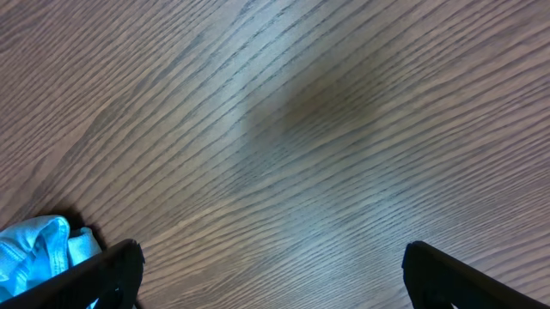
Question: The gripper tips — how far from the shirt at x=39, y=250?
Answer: Approximately 27.3cm.

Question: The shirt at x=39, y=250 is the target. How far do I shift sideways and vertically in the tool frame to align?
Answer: 21.6cm to the left, 11.6cm down.

